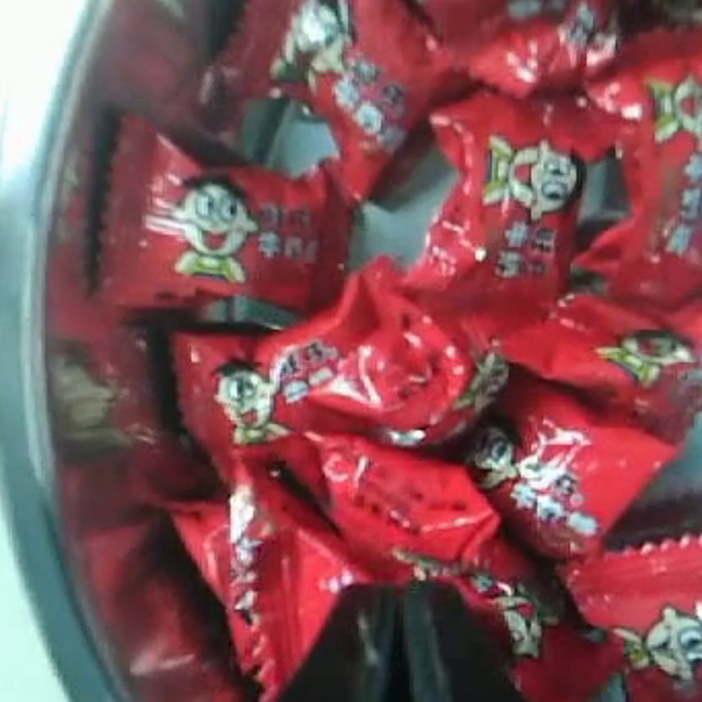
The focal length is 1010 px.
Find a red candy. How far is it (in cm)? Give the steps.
Location: (563, 468)
Opposite edges: (496, 416), (623, 511)
Size in pixels = √((623 − 496)² + (511 − 416)²) = 159 px
True size ≈ 2.4 cm
Depth = focal length × true size ÷ size in pixels = 1010 × 2.4 ÷ 159 = 15.2 cm
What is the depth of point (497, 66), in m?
0.147
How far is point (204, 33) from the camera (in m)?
0.154
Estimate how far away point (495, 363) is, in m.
0.149
